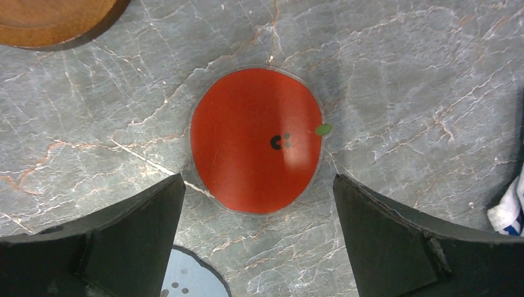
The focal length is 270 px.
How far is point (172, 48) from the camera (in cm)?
14.4
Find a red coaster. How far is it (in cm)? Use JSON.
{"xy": [256, 139], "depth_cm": 15.6}
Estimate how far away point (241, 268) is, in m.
0.173
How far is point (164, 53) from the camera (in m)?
0.145
